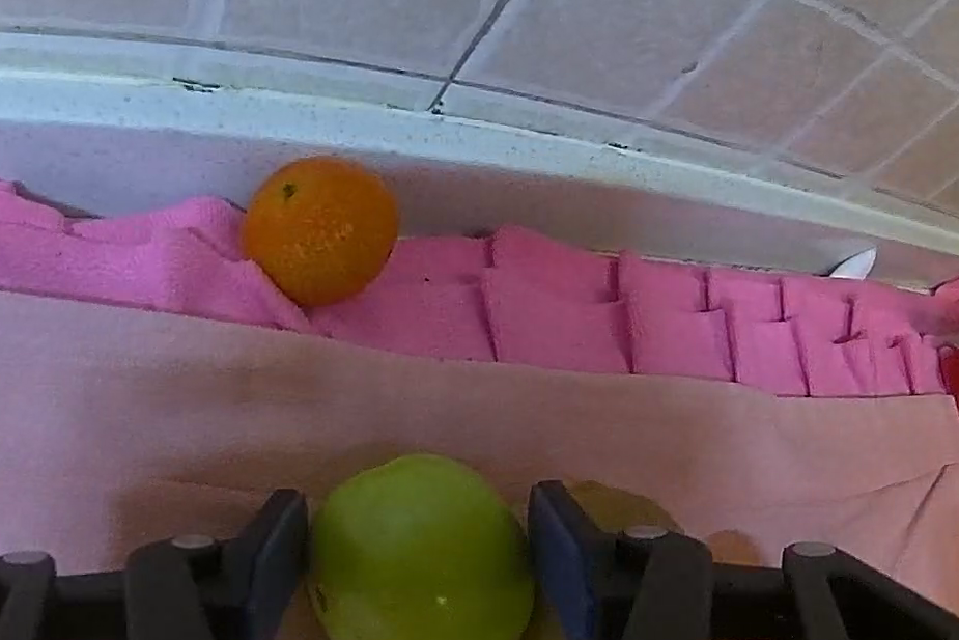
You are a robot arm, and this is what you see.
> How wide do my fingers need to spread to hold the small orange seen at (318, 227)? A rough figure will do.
4 cm
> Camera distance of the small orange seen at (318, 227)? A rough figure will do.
19 cm
